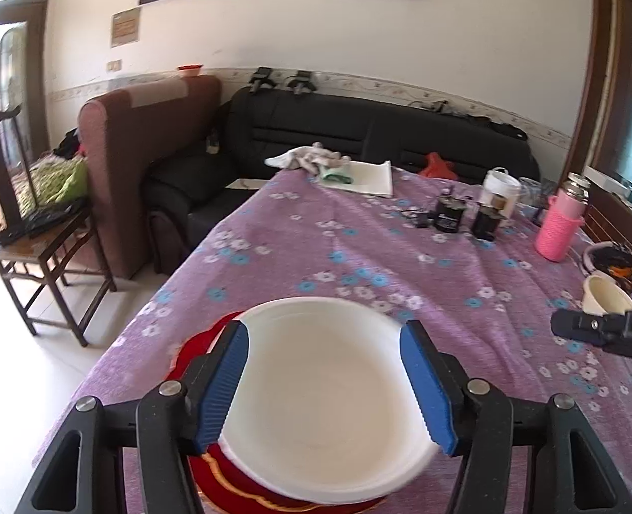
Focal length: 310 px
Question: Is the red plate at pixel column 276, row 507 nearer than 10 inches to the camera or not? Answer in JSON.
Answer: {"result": true}

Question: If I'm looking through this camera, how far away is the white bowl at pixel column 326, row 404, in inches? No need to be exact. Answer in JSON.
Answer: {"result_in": 8}

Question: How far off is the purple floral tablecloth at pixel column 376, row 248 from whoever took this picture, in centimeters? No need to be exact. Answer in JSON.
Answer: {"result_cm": 48}

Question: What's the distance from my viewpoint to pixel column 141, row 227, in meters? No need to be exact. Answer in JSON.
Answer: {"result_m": 1.37}

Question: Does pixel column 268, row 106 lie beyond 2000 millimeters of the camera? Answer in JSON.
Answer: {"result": false}

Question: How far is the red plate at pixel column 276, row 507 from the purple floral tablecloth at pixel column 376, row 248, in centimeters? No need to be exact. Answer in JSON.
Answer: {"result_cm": 39}

